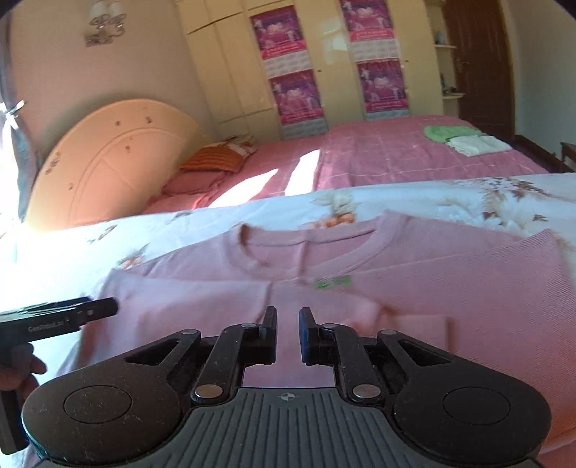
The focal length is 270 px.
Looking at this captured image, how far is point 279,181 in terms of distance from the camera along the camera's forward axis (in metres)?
1.203

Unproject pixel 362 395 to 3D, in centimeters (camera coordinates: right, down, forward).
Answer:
(1.7, 3.3, 5.3)

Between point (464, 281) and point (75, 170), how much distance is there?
1.328 m

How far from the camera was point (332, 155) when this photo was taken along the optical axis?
1.209 meters

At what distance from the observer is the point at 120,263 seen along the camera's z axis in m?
0.356

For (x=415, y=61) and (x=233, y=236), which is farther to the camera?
(x=415, y=61)

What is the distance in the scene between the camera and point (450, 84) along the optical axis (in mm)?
1945

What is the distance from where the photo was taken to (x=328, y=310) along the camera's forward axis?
201mm

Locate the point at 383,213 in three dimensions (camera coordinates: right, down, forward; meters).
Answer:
(0.099, -0.037, 0.269)

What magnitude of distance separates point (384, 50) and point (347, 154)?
54.32 inches

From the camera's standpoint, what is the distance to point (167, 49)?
148.7cm

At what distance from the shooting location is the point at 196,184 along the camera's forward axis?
54.96 inches

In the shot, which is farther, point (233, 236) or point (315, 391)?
point (233, 236)

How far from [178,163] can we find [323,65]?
1.367 meters

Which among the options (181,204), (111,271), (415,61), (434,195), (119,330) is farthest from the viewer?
(415,61)

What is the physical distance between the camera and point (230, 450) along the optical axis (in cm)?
3.8

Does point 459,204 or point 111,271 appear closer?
point 459,204

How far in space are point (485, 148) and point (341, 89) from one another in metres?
1.405

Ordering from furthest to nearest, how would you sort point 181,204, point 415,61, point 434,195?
point 415,61
point 181,204
point 434,195

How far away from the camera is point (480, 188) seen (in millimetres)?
263

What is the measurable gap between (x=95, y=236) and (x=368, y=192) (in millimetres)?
517

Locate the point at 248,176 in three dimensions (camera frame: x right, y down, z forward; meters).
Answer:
(-0.210, -0.385, 1.379)

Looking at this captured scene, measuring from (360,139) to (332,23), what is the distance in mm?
1209
